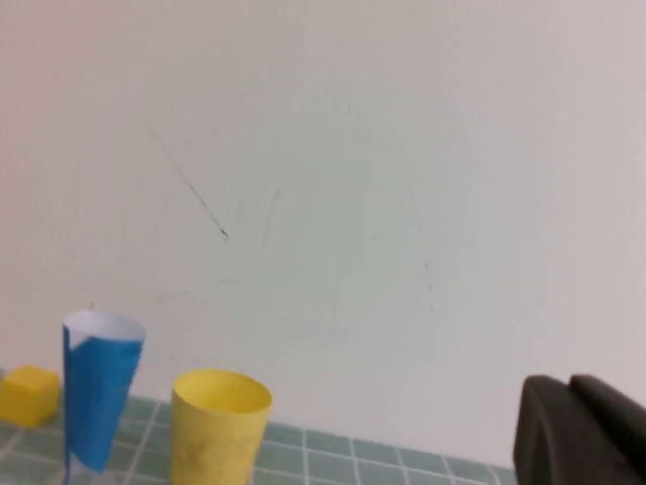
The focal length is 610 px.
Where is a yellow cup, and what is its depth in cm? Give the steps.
Pixel: (219, 427)
Opposite edges: (171, 426), (265, 428)
Apparent size = √((265 - 171)² + (428 - 426)²) = 94 px
True size ≈ 7.4 cm
Depth = focal length · true size / apparent size = 610 · 7.4 / 94 = 48.0 cm
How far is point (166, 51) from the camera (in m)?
0.560
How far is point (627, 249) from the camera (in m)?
0.630
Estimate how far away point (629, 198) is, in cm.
61.8
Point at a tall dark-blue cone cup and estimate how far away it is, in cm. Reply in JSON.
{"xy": [97, 388], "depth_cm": 43.5}
